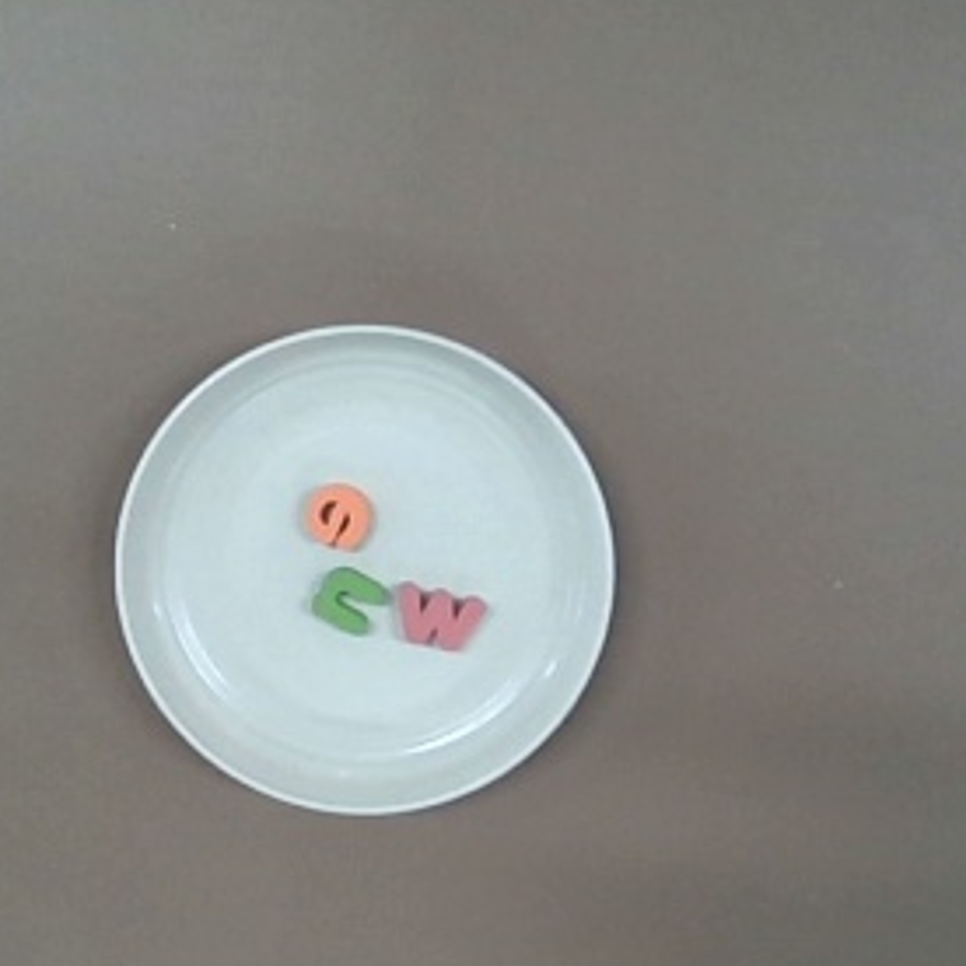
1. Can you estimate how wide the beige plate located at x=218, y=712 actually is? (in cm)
20.0 cm
